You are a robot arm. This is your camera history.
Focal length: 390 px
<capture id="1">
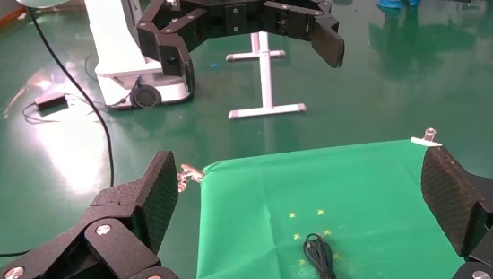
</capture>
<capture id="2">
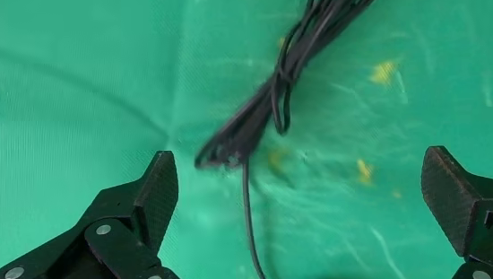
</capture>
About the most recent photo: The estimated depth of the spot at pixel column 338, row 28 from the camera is 0.200 m.
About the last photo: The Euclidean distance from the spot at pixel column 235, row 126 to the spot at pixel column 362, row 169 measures 0.080 m.
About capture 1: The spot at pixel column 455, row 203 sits 0.120 m from the camera.
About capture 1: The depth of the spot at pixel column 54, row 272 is 0.093 m.
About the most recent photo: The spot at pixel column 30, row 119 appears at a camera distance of 0.196 m.
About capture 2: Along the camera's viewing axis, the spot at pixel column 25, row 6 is 0.186 m out.
